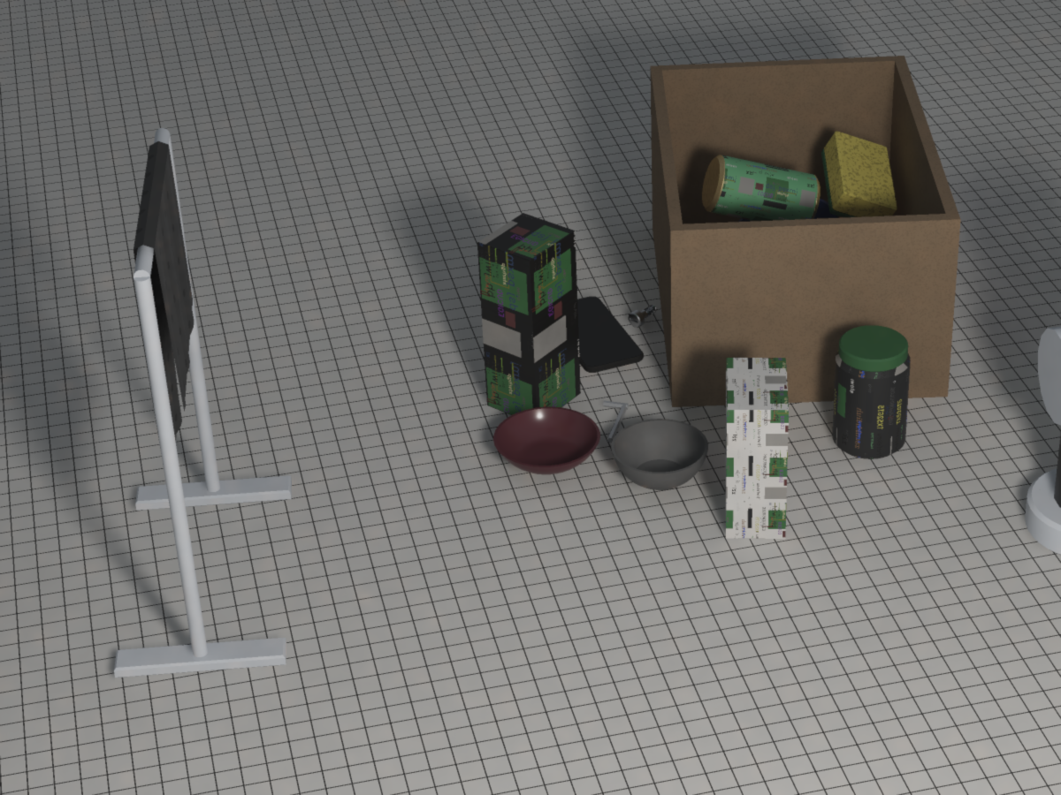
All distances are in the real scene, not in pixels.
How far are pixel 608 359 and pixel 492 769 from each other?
66.8 centimetres

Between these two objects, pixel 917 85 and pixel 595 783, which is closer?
pixel 595 783

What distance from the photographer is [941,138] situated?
2987mm

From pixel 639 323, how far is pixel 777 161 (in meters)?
0.30

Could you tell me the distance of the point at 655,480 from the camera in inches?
91.25

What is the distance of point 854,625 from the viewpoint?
84.98 inches

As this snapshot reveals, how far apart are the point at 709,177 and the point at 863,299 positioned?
11.34 inches

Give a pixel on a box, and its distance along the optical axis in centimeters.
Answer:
[530, 314], 238.7 centimeters

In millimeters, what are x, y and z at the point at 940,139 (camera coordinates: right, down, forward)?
(537, -339, 2985)

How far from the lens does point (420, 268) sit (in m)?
2.76

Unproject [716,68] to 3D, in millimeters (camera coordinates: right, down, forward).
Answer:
(219, -388, 2684)

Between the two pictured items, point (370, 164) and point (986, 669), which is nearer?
point (986, 669)

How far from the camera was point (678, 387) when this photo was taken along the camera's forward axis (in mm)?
2468

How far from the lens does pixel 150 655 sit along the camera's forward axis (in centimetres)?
214.5

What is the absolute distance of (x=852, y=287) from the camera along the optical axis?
2.40 metres

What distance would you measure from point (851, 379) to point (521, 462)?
0.35 meters

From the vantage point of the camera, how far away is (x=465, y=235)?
2.82 meters

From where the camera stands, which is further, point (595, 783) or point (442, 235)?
point (442, 235)
